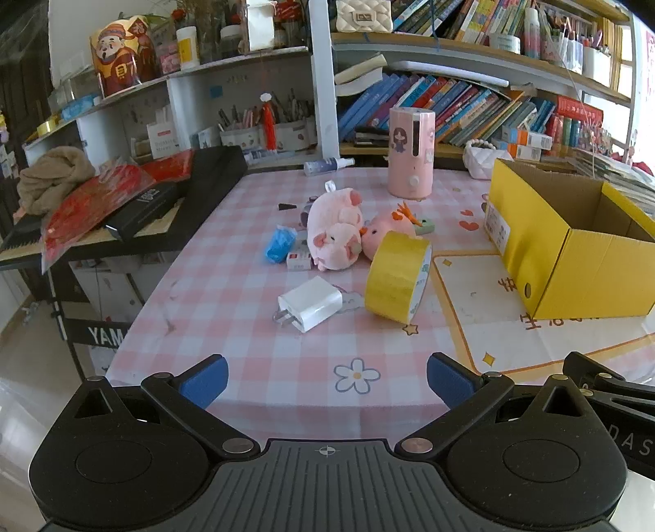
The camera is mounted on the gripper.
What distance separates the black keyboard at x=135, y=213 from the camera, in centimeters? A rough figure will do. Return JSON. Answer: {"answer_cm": 47}
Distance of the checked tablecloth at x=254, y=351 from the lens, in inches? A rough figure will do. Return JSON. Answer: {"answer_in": 11}
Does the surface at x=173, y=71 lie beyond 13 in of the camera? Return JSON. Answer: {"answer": true}
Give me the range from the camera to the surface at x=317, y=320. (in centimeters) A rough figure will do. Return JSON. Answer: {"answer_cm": 30}
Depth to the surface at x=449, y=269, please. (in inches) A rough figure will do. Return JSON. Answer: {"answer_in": 14}
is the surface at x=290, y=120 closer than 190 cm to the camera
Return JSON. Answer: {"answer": true}
